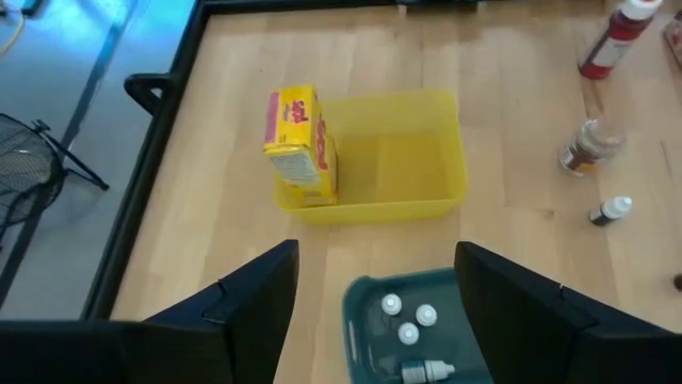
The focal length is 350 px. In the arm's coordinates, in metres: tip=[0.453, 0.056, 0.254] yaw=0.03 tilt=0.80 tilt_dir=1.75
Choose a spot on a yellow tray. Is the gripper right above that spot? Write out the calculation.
Yellow tray: pixel (426, 160)
Spot straight below the gripper: (393, 325)
Gap right in the image ≈ 0.047 m
Gap up in the image ≈ 0.179 m
Image right, in the arm's axes = (cos(yaw), sin(yaw)) = (cos(0.03), sin(0.03)) = (1.000, 0.030)
Image up, in the arm's axes = (-sin(yaw), cos(yaw)) = (-0.030, 1.000)
Move = gap right · image right + gap up · image up = 0.047 · (1.000, 0.030) + 0.179 · (-0.030, 1.000) = (0.042, 0.180) m
Target = tip + move = (0.453, 0.056) + (0.042, 0.180) = (0.495, 0.236) m
Length of the move = √(0.042² + 0.180²) = 0.185 m
Lined up (within 0.02 m)? 0.185 ≥ 0.02, so no
